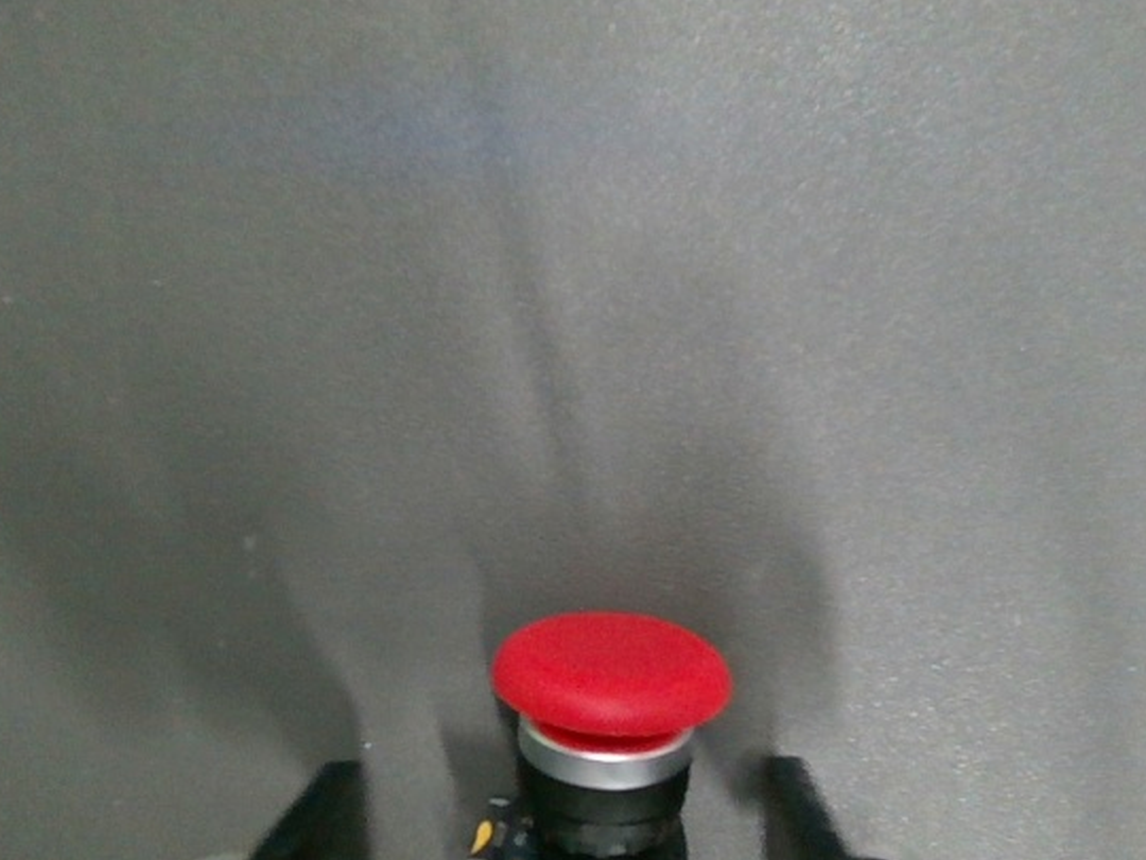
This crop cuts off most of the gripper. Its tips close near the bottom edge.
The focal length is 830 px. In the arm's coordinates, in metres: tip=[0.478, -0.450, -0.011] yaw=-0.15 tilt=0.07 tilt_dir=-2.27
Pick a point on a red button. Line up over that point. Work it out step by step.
Red button: at (597, 784)
Going straight down, the gripper lands at: (568, 825)
Gap right in the image ≈ 0.009 m
Gap up in the image ≈ 0.026 m
Image right, in the arm's axes = (cos(yaw), sin(yaw)) = (cos(-0.15), sin(-0.15)) = (0.989, -0.149)
Image up, in the arm's axes = (-sin(yaw), cos(yaw)) = (0.149, 0.989)
Move = gap right × image right + gap up × image up = 0.009 × (0.989, -0.149) + 0.026 × (0.149, 0.989) = (0.013, 0.024) m
New position = tip + move = (0.478, -0.450) + (0.013, 0.024) = (0.491, -0.426) m
Length of the move = √(0.013² + 0.024²) = 0.027 m
Lined up to begin with (within 0.02 m)? 0.027 ≥ 0.02, so no
